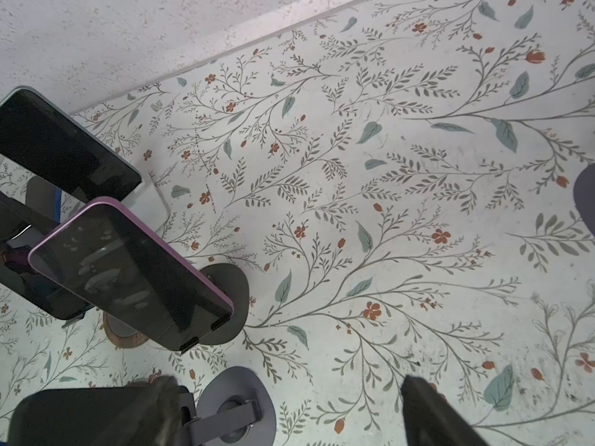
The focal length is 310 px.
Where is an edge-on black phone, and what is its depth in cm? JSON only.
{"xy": [28, 130], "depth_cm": 31.0}
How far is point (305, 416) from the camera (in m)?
0.271
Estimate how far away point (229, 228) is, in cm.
36.7
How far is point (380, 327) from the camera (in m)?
0.275
